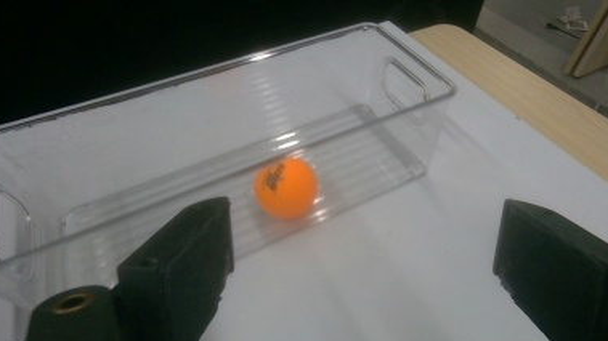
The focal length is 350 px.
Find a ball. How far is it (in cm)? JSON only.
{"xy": [284, 188], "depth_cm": 20.3}
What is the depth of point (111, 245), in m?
0.165
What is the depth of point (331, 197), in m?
0.233
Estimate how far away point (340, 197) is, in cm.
23.7
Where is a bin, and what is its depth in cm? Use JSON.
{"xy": [191, 120], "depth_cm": 24.0}
